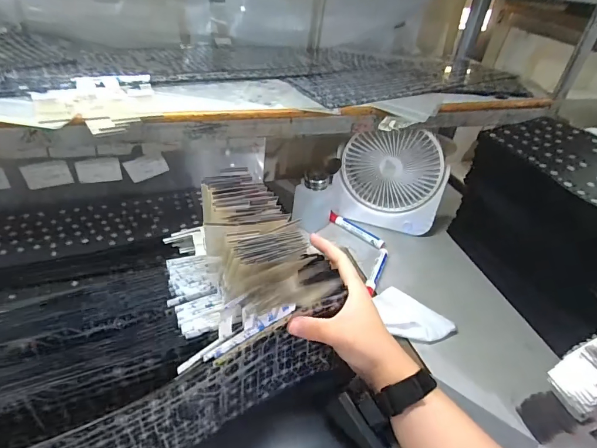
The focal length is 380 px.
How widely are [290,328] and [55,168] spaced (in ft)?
1.483

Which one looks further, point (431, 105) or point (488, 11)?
point (488, 11)

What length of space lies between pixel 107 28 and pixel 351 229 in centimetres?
52.8

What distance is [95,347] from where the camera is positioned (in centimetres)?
31.6

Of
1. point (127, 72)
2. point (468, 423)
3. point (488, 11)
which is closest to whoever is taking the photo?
point (468, 423)

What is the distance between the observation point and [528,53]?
920 millimetres

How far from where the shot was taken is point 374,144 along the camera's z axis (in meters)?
0.633

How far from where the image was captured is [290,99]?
1.584 ft

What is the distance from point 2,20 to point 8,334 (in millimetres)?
478

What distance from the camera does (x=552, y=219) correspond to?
480 millimetres

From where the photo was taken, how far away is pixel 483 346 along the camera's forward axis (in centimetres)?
51.8

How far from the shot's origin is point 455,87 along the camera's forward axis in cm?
58.5

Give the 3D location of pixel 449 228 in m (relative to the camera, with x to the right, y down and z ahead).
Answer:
(0.290, 0.009, 0.729)

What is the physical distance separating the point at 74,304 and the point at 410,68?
594 millimetres

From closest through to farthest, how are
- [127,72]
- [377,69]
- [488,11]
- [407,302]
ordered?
[127,72], [407,302], [377,69], [488,11]

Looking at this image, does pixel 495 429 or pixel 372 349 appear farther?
pixel 495 429

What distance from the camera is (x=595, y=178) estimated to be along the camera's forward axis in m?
0.476

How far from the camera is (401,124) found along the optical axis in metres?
0.532

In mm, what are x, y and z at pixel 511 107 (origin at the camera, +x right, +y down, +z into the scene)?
(325, -179, 581)

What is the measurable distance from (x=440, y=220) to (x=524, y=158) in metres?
0.251

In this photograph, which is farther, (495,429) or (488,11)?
(488,11)

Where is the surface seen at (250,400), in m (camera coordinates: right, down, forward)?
(-0.051, 0.187, 0.402)

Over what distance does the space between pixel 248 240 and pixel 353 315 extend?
0.166 meters
